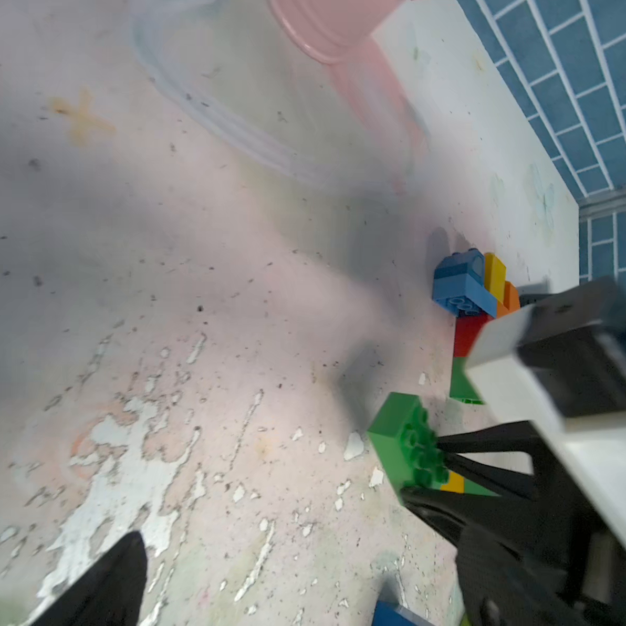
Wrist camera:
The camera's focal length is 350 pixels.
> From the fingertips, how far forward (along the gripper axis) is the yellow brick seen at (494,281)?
roughly 26.7 centimetres
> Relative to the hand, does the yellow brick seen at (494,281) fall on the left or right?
right
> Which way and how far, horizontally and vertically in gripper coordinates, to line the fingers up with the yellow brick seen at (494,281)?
18.8 centimetres to the right; 2.5 centimetres down
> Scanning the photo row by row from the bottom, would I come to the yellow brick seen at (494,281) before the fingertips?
no
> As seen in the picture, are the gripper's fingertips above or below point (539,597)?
above
